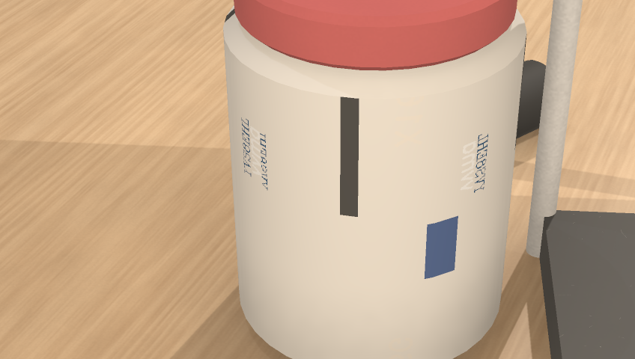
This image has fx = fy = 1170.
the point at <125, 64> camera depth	52 centimeters.
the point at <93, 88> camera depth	50 centimeters.
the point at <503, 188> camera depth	33 centimeters.
